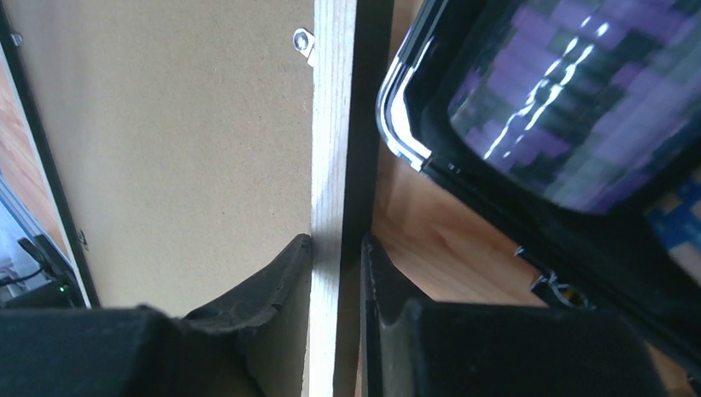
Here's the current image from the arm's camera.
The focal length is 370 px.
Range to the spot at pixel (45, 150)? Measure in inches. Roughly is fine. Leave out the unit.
13
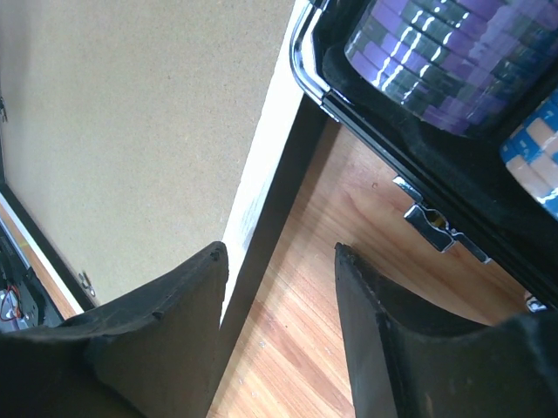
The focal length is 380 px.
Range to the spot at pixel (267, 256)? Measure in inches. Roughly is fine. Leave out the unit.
7
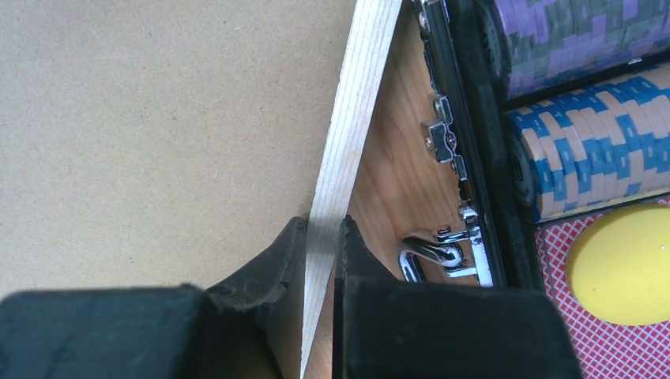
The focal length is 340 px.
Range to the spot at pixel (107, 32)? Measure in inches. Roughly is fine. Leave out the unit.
6
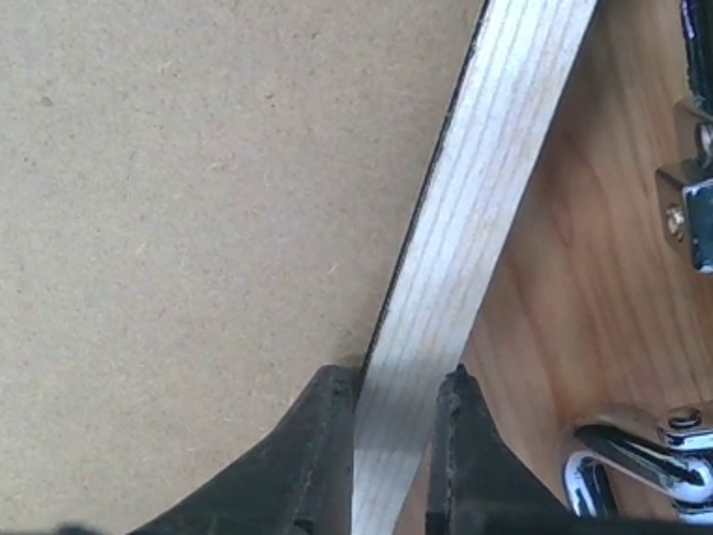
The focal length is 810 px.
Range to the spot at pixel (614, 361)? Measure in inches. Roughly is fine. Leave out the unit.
6
